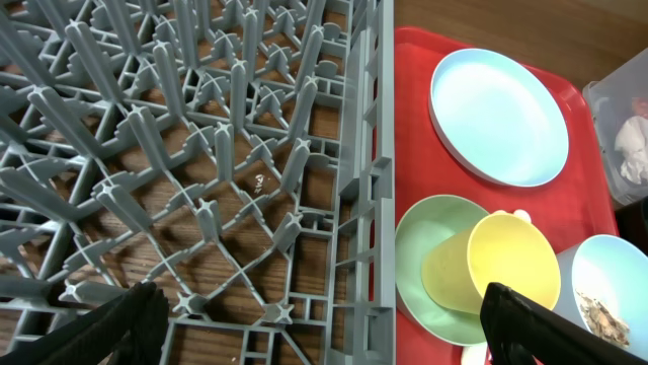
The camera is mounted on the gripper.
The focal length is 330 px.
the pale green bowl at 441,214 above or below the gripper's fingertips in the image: above
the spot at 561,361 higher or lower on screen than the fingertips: lower
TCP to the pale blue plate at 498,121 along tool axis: 32.0 cm
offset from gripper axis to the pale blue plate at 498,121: right 21.2 cm; down 3.5 cm
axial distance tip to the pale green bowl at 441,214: 19.2 cm
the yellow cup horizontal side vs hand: right
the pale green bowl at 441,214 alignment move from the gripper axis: right 11.0 cm; down 8.8 cm
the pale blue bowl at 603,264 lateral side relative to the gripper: right
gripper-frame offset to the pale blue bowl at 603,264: right 28.8 cm; down 15.0 cm; forward 19.4 cm
